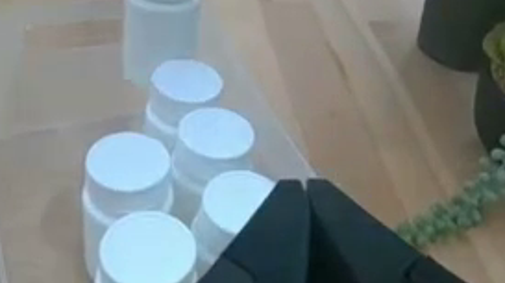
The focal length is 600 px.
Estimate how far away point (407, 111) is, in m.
0.44
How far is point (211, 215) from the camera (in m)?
0.24
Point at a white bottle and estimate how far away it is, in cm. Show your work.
Position in the image: (161, 23)
Edges: (124, 15), (198, 15)
Size in pixels = 198 − 124 = 74 px
Real size ≈ 3.9 cm
Distance = focal length × real size / size in pixels = 600 × 3.9 / 74 = 31.6 cm
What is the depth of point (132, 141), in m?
0.27
